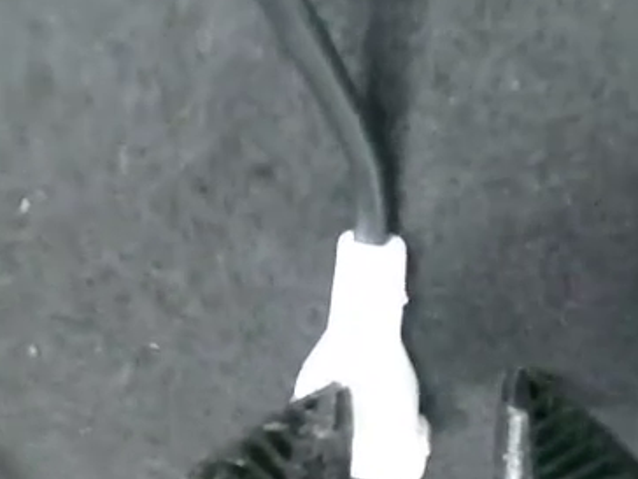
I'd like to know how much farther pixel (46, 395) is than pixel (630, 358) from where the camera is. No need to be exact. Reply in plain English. Pixel (46, 395) sits 0.03 m further back.
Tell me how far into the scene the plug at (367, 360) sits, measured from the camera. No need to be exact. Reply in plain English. The depth is 0.12 m.
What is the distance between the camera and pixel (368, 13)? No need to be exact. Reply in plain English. The camera is 0.09 m from pixel (368, 13).
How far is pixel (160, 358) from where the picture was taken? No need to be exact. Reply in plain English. Around 0.13 m.
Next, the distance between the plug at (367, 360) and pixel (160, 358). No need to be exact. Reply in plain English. Roughly 0.03 m in a straight line.
